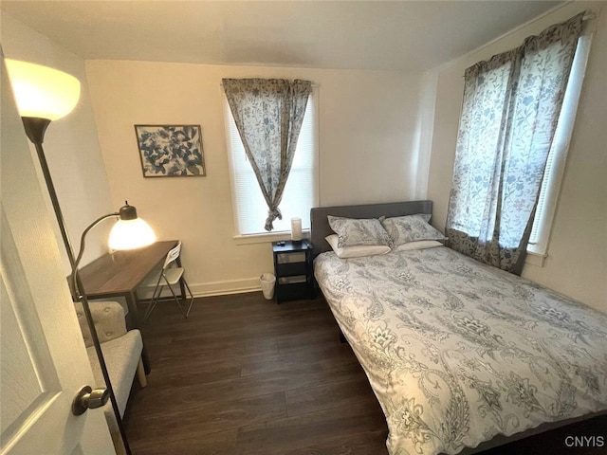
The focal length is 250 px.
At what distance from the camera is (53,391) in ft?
1.85

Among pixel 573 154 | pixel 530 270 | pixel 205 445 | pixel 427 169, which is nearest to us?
pixel 205 445

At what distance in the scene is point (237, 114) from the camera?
2549mm

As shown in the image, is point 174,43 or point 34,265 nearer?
point 34,265

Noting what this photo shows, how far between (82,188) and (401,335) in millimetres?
2763

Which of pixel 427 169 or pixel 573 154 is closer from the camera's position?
pixel 573 154

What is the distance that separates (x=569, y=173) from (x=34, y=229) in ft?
9.00

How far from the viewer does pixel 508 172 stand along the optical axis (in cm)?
202

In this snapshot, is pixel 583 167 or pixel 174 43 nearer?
pixel 583 167

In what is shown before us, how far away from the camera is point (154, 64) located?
237 cm

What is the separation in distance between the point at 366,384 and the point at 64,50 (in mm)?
3534

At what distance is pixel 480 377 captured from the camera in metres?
1.09

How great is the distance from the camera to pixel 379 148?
117 inches

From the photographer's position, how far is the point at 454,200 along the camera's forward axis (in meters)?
2.62

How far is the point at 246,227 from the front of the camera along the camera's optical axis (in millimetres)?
2941

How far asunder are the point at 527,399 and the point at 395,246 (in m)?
1.68

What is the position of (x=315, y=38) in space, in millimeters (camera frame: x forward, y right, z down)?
(2004, 96, -1536)

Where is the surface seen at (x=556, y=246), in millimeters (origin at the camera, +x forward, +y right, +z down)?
(1820, 1863, 143)

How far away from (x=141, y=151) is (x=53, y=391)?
2.50 m

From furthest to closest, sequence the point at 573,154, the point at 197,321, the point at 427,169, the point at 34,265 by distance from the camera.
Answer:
1. the point at 427,169
2. the point at 197,321
3. the point at 573,154
4. the point at 34,265

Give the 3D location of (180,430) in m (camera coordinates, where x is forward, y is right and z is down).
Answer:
(1.48, -0.73, 1.22)

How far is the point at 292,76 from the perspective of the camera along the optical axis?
262 cm

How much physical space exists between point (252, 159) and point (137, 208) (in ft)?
4.33
